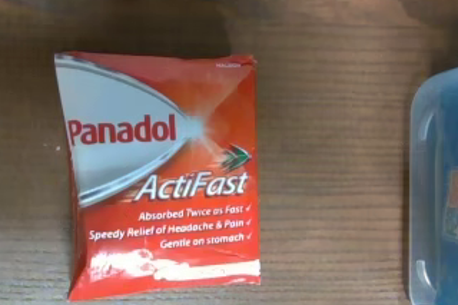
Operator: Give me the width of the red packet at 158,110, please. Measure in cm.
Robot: about 6.3 cm
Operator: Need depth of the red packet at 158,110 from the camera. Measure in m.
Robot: about 0.154 m
